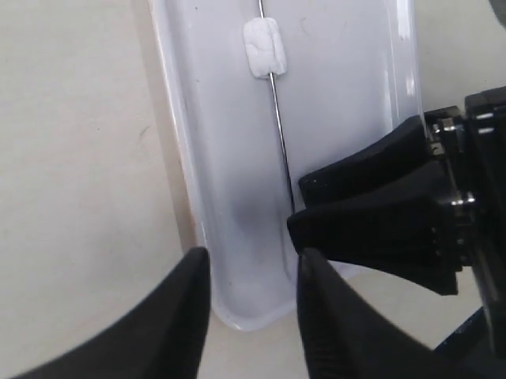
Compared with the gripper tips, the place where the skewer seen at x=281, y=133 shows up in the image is higher.
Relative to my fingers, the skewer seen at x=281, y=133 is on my right.
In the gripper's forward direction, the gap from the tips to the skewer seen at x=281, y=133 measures 0.116 meters.
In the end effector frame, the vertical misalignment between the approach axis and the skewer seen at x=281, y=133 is 0.014 meters up.
